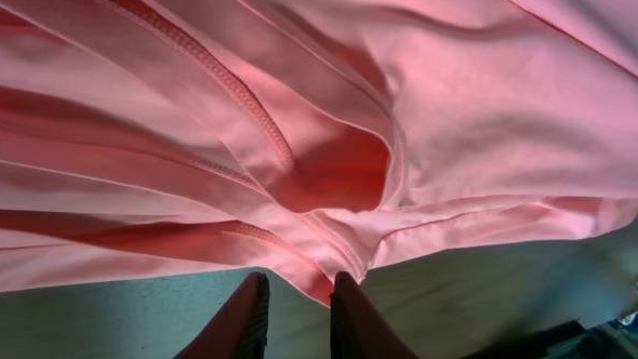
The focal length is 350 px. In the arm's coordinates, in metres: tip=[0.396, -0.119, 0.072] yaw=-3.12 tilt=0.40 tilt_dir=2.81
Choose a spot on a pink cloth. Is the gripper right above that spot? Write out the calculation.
Pink cloth: pixel (307, 122)
Where the gripper would land: (232, 159)
Error right in the picture ≈ 0.035 m
Error up in the picture ≈ 0.009 m
Picture right, in the arm's axes = (cos(yaw), sin(yaw)) = (cos(-3.12), sin(-3.12)) = (-1.000, -0.022)
Picture up, in the arm's axes = (-sin(yaw), cos(yaw)) = (0.022, -1.000)
Move = error right * picture right + error up * picture up = 0.035 * (-1.000, -0.022) + 0.009 * (0.022, -1.000) = (-0.035, -0.010) m
Goal = tip + move = (0.396, -0.119) + (-0.035, -0.010) = (0.361, -0.129) m
Distance to move = sqrt((-0.035)^2 + (-0.010)^2) = 0.036 m
Lined up (within 0.02 m)? 0.036 >= 0.02, so no
